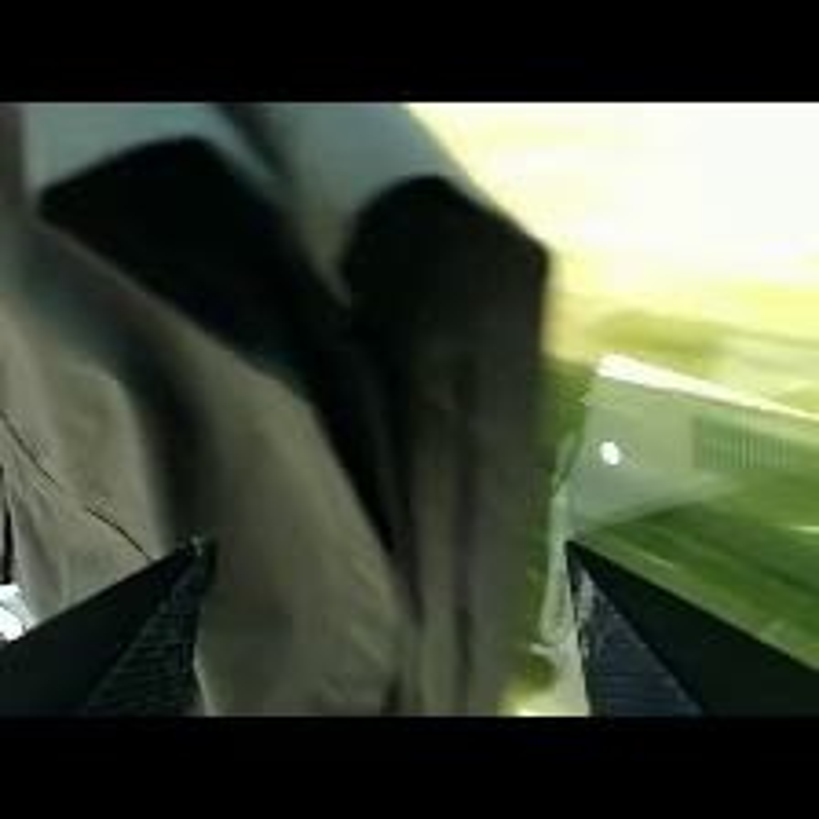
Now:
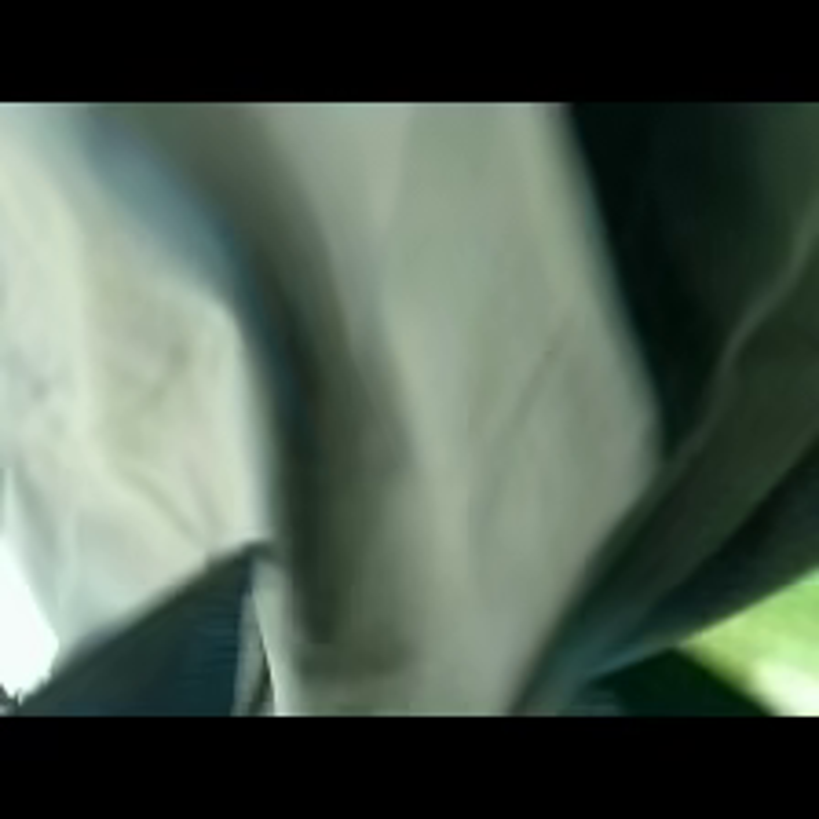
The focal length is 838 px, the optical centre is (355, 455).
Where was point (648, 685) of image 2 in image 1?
on the gripper
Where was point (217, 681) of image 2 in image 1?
on the gripper
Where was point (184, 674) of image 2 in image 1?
on the gripper
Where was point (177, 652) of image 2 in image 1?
on the gripper
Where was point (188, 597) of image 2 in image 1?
on the gripper
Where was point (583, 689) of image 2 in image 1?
on the gripper
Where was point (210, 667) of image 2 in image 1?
on the gripper
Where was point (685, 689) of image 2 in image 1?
on the gripper
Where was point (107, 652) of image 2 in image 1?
on the gripper
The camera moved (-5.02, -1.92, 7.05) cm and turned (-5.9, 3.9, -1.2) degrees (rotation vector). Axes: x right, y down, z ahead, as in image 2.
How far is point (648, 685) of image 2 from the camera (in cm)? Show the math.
In image 1: it moves with the camera, so can't triangulate
Estimated depth ~ 10.7 cm
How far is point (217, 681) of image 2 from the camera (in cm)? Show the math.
In image 1: it moves with the camera, so can't triangulate
Estimated depth ~ 12.6 cm
